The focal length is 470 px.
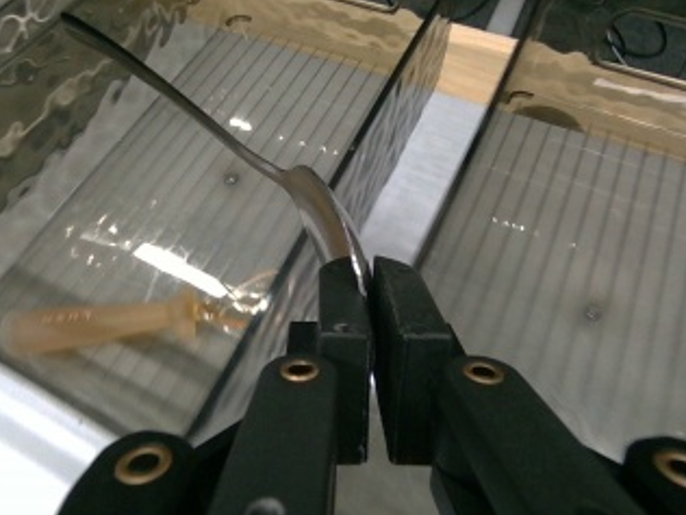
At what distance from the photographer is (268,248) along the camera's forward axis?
0.756 feet

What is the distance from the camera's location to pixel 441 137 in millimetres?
266

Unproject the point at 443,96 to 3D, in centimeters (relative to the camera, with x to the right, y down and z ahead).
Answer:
(5.9, -9.5, 28.1)

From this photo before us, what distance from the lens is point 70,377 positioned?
197 mm

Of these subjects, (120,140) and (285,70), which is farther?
(285,70)

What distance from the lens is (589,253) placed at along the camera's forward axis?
0.23 m

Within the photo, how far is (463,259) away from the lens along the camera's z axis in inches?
8.98

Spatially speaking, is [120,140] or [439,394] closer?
[439,394]

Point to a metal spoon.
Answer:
(229, 133)

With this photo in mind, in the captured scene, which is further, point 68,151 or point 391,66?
point 391,66

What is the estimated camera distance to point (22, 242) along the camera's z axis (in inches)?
9.08

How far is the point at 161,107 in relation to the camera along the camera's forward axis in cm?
27.7

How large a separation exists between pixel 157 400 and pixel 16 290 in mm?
94

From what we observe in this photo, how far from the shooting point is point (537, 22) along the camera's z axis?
0.25 m

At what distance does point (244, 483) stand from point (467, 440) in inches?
1.15

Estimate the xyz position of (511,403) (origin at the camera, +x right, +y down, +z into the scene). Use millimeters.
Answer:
(22, 19, 63)

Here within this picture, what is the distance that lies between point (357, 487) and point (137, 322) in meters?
0.12

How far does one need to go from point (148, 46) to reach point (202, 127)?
0.06 m
